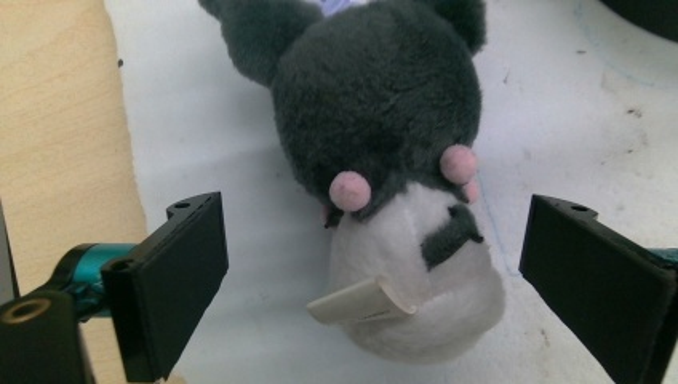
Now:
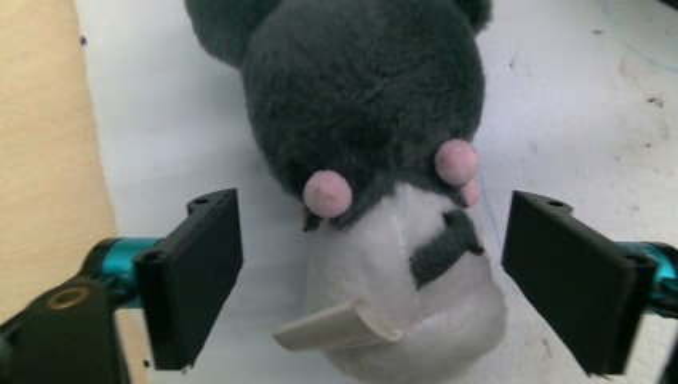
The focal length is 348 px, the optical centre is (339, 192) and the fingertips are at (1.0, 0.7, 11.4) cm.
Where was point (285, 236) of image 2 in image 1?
[304, 235]
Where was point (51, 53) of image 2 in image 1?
[88, 74]
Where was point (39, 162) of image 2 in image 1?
[72, 172]
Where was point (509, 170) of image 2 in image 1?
[505, 174]
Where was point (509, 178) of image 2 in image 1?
[506, 182]
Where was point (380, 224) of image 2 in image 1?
[395, 216]
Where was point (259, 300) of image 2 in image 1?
[278, 295]
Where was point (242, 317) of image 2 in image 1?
[261, 313]
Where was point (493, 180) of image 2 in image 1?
[491, 183]
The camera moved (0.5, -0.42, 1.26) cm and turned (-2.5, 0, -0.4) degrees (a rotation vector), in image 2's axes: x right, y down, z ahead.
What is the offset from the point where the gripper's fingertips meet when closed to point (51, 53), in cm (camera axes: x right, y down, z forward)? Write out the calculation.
Same point in image 1: (88, 74)
Lens distortion: small
Corrected for the turn = (88, 74) rotated by (2.5, 0, 0.4) degrees = (85, 55)
Disparity in x = 85 − 51 = 34 px
Pixels from centre = 85 − 339 = -254 px
Depth = (focal length × move right − pixels from centre × move ahead) / disparity = (348 × 0.5 − (-254) × 1.26) / 34 = (174 − (-320.04)) / 34 = 494.04 / 34 = 14.5 cm
Right of the camera = (x − centre x) × depth / focal length = (51 − 339) × 14.5 / 348 = -12.0 cm
Down from the camera = (y − centre y) × depth / focal length = (53 − 192) × 14.5 / 348 = -5.8 cm
From the fingertips = (right, down, depth) − fingertips = (-12.0, -5.8, 14.5) − (1.0, 0.7, 11.4) = (-13.0, -6.5, 3.1) cm
Would the fingertips close on that exact spot? no
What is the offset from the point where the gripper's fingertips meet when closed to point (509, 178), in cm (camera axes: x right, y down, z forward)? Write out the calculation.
Same point in image 1: (506, 182)
Lens distortion: small
Corrected for the turn = (506, 182) rotated by (2.5, 0, 0.4) degrees = (506, 168)
Disparity in y = 168 − 178 = -10 px
Pixels from centre = 168 − 192 = -24 px
Depth = (focal length × move down − pixels from centre × move ahead) / disparity = (348 × (-0.42) − (-24) × 1.26) / (-10) = (-146.16 − (-30.24)) / (-10) = -115.92 / (-10) = 11.6 cm
Right of the camera = (x − centre x) × depth / focal length = (509 − 339) × 11.6 / 348 = 5.7 cm
Down from the camera = (y − centre y) × depth / focal length = (178 − 192) × 11.6 / 348 = -0.5 cm
From the fingertips = (right, down, depth) − fingertips = (5.7, -0.5, 11.6) − (1.0, 0.7, 11.4) = (4.7, -1.2, 0.2) cm
Would the fingertips close on that exact spot? maybe
